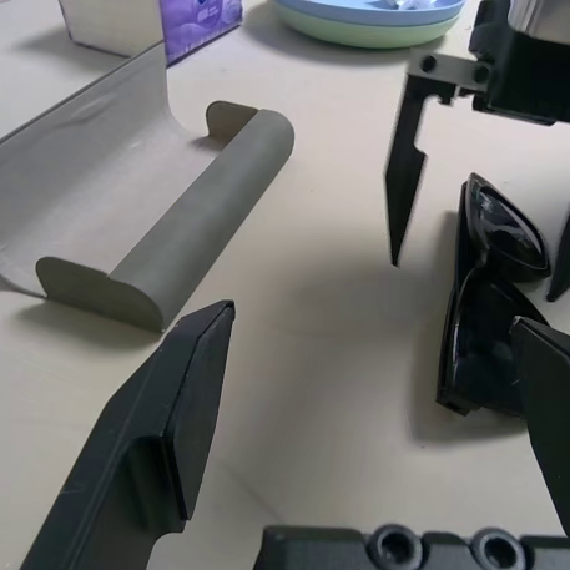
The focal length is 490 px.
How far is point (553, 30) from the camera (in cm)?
15.4
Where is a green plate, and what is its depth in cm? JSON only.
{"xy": [362, 36], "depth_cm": 43.0}
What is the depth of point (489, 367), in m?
0.198
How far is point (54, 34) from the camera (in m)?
0.409
